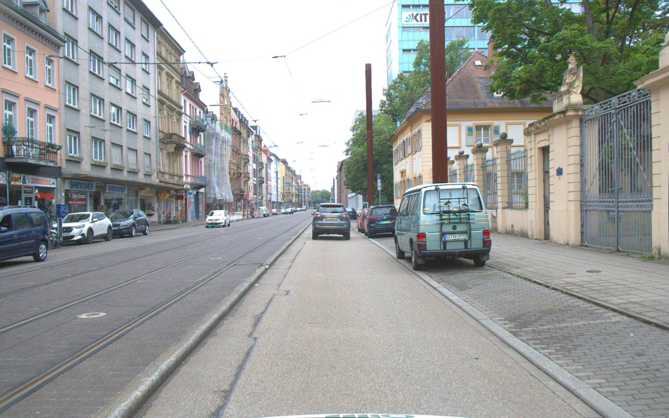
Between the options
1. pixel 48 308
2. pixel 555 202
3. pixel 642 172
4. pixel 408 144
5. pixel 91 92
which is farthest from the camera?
pixel 408 144

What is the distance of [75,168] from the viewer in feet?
120

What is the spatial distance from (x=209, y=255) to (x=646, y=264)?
1153cm

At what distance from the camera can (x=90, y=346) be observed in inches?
228

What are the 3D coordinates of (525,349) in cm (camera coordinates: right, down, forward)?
(203, 150, 616)

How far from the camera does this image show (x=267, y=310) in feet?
27.8

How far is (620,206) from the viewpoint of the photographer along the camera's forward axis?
48.3ft

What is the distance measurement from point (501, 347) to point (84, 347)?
14.6 feet

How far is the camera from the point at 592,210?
16613 mm

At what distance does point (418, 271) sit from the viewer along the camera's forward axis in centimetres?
1368

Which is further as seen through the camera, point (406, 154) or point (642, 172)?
point (406, 154)

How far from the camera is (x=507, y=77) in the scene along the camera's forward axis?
2374 cm

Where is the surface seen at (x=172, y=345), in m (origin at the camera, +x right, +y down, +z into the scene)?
(-1.73, 1.38, 5.84)

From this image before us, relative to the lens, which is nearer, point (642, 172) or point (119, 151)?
point (642, 172)

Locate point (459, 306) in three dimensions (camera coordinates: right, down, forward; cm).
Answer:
(192, 154, 900)

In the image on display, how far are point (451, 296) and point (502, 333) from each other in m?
2.77

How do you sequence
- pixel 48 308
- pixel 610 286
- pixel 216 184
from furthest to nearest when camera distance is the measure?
pixel 216 184
pixel 610 286
pixel 48 308

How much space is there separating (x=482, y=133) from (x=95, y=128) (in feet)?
90.5

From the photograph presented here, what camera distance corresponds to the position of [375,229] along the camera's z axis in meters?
28.0

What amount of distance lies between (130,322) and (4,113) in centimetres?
2654

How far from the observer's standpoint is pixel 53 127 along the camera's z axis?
112ft

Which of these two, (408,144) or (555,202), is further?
(408,144)

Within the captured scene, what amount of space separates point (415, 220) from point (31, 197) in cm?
2591
